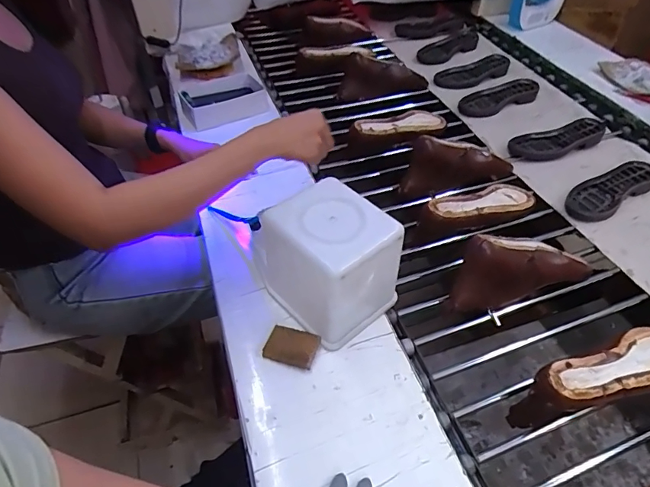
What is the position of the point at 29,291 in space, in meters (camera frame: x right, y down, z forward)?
(-0.487, 0.080, 0.744)

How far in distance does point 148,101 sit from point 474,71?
1.15 meters

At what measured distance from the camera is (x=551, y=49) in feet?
4.53

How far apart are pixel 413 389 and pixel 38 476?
0.43m

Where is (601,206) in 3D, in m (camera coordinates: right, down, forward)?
(0.560, -0.075, 0.876)

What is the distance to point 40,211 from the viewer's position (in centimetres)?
55.2

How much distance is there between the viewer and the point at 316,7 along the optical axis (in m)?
1.49

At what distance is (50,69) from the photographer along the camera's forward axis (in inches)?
27.29

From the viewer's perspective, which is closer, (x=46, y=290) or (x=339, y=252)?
(x=339, y=252)

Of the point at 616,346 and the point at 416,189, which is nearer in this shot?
the point at 616,346

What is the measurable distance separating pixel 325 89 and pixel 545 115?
1.954 ft

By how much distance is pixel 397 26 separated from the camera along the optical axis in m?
1.54

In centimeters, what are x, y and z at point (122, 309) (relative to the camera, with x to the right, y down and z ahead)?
(-35.6, 11.6, 78.8)

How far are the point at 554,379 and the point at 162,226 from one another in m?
0.55

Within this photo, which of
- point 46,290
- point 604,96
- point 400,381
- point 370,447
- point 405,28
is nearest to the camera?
point 370,447

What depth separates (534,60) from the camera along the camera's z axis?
4.495 feet

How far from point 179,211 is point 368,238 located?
0.25 metres

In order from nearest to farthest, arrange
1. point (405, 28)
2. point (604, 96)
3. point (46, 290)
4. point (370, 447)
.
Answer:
point (370, 447), point (46, 290), point (604, 96), point (405, 28)

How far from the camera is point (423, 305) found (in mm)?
722

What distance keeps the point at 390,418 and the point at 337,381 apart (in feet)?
0.28

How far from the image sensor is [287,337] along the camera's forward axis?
0.62m

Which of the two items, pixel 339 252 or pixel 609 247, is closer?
pixel 339 252

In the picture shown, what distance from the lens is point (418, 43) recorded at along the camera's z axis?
1499 mm
